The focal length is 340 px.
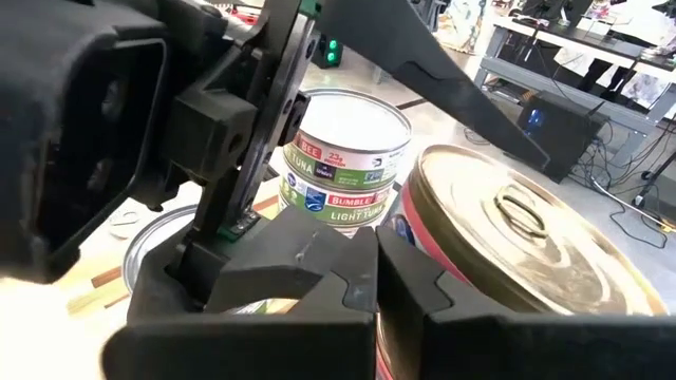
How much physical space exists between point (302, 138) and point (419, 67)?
0.408 feet

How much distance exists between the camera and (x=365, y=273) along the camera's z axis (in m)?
0.07

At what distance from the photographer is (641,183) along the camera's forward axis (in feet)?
8.06

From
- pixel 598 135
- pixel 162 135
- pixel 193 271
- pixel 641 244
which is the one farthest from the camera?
pixel 598 135

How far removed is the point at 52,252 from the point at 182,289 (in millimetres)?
62

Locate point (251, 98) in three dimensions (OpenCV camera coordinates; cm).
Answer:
(-2.6, -2.9, 11.0)

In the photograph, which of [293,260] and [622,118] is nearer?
[293,260]

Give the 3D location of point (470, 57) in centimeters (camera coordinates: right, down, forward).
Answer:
(147.9, -142.9, 371.4)

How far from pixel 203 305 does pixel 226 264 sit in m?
0.02

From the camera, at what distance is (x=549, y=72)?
8.571ft

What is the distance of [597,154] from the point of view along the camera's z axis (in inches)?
98.92

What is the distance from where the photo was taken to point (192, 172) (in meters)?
0.10

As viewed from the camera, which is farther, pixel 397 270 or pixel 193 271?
pixel 193 271

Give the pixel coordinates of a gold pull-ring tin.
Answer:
(518, 226)

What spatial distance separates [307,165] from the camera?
0.21 m

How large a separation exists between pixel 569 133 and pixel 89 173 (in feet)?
9.09

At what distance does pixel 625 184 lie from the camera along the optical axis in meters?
2.47

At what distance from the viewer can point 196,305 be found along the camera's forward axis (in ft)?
0.43
